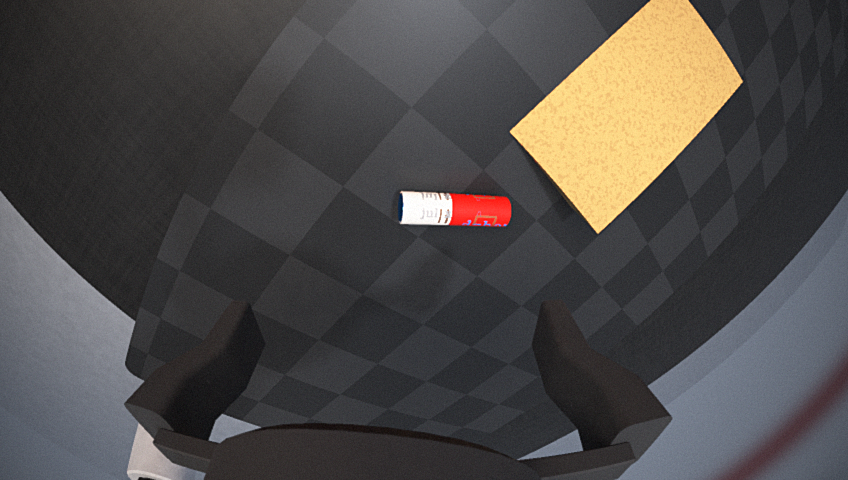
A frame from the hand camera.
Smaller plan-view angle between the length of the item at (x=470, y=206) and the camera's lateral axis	8 deg
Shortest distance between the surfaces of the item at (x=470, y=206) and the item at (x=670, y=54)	2.2 centimeters
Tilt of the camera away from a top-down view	36 deg
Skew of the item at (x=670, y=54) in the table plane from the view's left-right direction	45 deg
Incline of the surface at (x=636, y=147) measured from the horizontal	24 deg
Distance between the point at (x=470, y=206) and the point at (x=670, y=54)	12.8 centimeters
